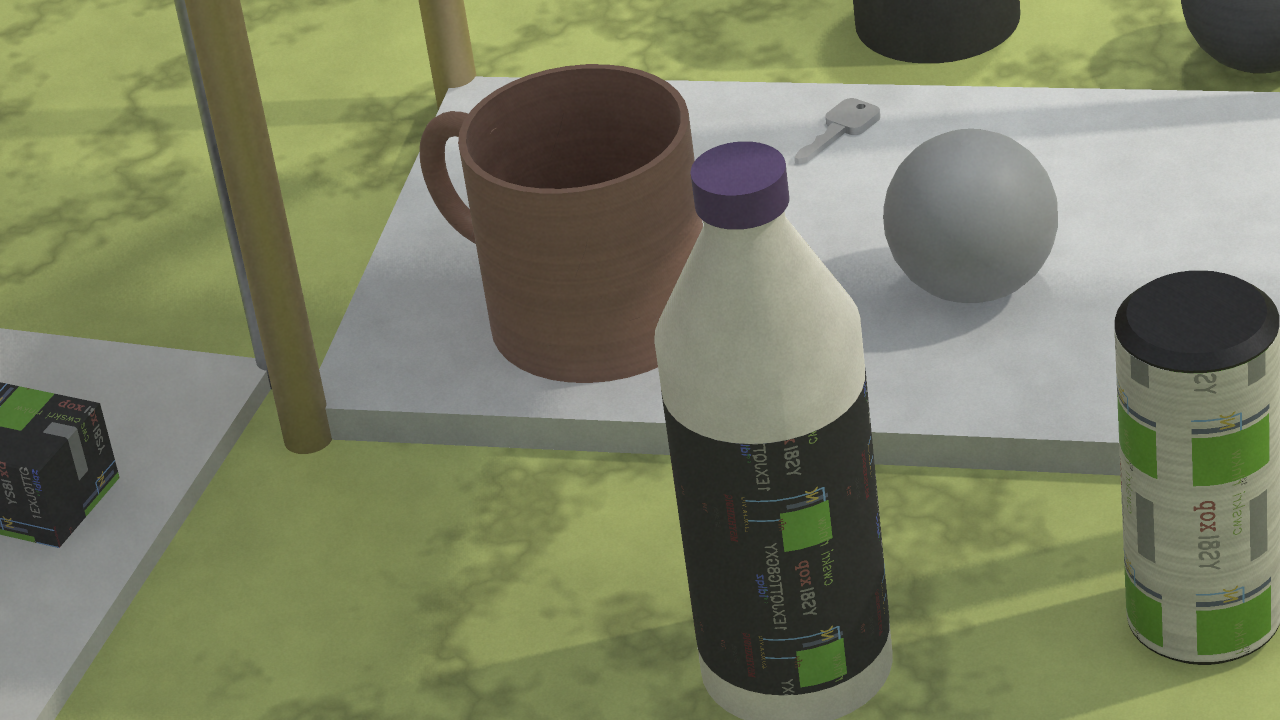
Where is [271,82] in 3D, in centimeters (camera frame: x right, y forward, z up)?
(-16.5, 156.7, 12.4)

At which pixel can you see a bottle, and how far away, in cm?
[772, 455], 112.2 cm

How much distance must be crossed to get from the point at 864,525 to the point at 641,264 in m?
0.19

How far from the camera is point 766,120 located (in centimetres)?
146.8

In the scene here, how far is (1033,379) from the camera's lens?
130.7 centimetres

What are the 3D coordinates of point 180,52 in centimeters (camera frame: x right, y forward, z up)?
(-21.0, 159.7, 14.0)

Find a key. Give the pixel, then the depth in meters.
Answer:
(840, 123), 1.453 meters

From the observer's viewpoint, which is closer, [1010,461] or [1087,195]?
[1010,461]

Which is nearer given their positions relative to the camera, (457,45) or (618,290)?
(618,290)

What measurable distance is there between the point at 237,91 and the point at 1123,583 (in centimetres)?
36.0

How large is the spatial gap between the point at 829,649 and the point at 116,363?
361 millimetres

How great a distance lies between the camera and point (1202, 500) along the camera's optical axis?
3.761ft

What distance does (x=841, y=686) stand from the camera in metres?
1.19

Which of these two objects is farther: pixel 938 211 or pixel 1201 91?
pixel 1201 91

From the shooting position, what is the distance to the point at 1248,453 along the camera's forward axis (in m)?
1.14

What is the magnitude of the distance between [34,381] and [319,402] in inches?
5.08

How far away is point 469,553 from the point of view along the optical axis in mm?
1288

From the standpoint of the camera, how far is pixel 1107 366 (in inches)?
51.50

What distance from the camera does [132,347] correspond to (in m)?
1.40
